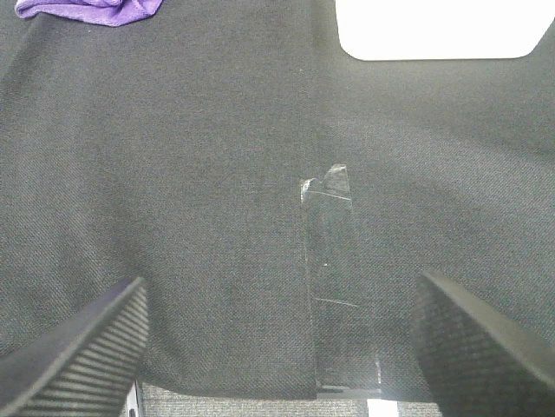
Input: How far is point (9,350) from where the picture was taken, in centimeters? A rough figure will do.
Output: About 32 cm
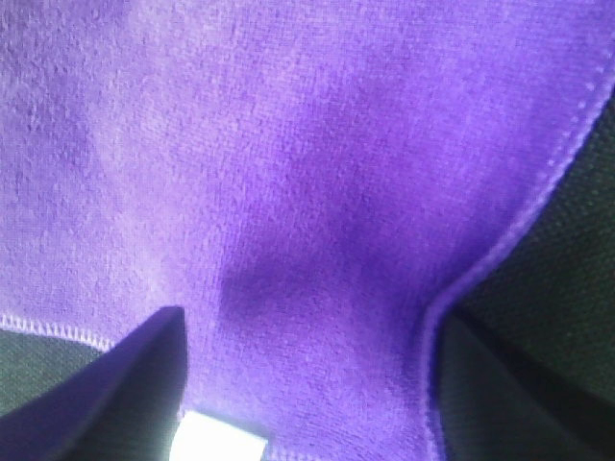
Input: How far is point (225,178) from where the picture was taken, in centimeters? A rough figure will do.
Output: About 12 cm
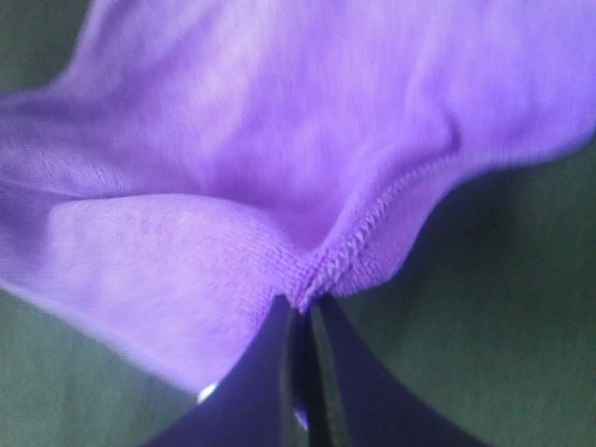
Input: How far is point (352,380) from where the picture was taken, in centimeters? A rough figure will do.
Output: About 8 cm
